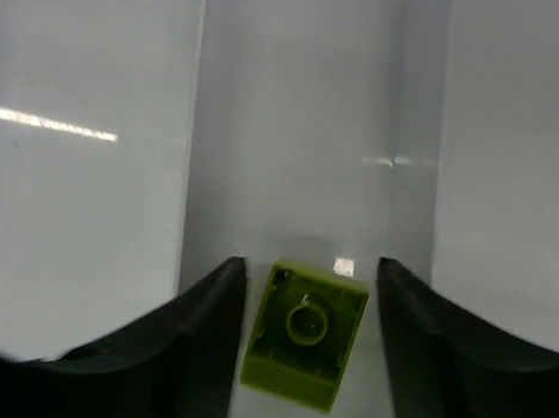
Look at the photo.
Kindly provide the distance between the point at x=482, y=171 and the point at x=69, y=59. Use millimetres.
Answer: My estimate is 163 millimetres.
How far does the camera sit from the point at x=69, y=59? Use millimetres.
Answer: 157 millimetres or so.
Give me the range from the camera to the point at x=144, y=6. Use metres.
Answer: Approximately 0.162 metres.
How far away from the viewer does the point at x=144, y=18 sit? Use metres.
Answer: The camera is 0.162 metres from the point at x=144, y=18.
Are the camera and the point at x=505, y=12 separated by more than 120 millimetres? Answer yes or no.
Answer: yes
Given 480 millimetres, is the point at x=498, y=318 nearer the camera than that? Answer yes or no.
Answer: yes
